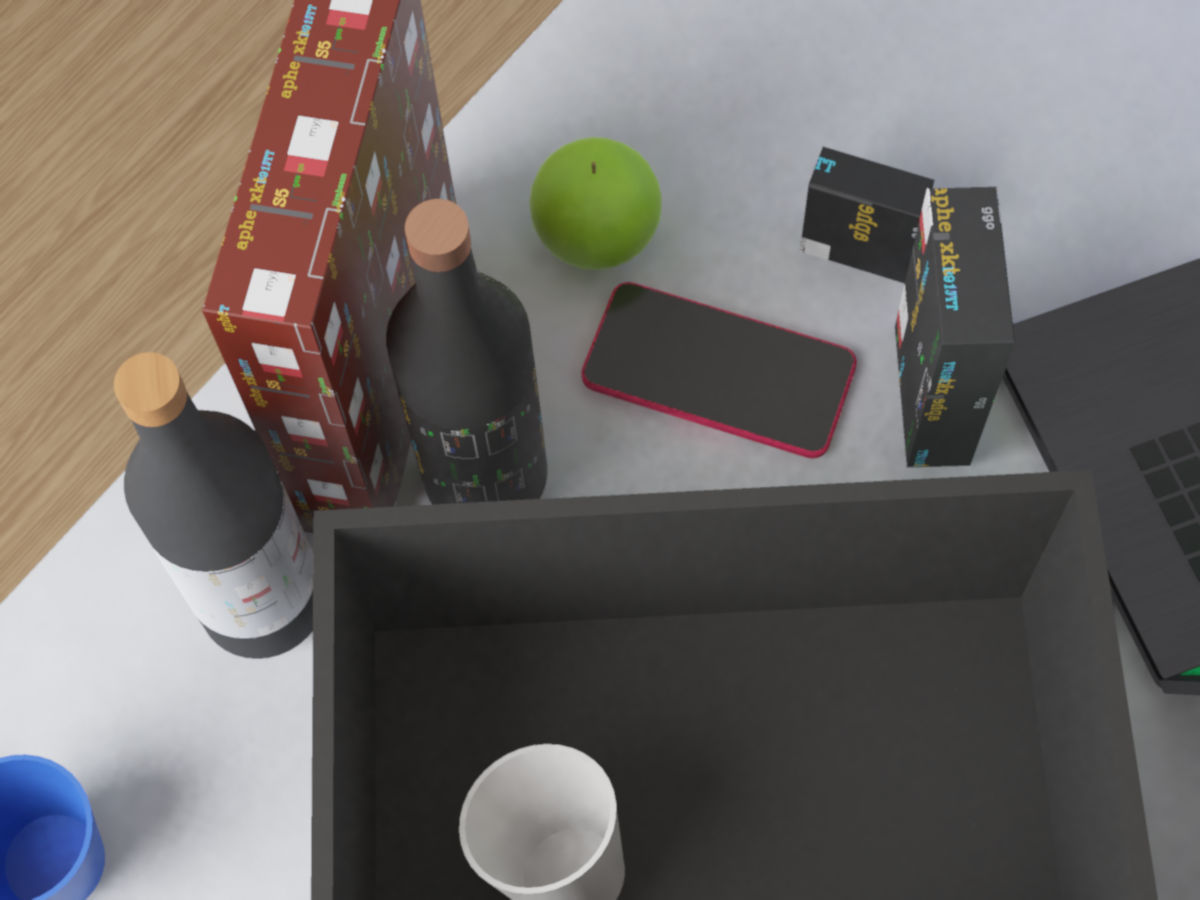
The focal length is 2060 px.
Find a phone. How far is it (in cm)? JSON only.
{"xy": [720, 369], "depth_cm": 126.3}
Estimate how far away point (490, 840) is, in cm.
109.2
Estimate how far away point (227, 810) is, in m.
1.171
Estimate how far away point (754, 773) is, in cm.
116.9
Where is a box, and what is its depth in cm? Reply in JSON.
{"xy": [330, 248], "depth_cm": 98.1}
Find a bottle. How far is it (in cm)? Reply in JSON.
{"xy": [215, 514], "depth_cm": 102.3}
